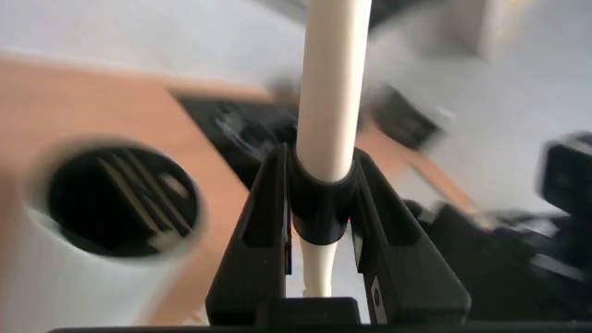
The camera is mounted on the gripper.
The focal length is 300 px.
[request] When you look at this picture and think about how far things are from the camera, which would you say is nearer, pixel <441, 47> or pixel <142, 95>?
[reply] Pixel <142, 95>, by the look of it.
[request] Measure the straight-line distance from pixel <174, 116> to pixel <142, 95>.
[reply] It comes to 0.08 metres.
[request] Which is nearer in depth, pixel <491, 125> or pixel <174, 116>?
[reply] Pixel <174, 116> is nearer the lens.
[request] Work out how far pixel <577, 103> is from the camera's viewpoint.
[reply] Around 1.31 metres.
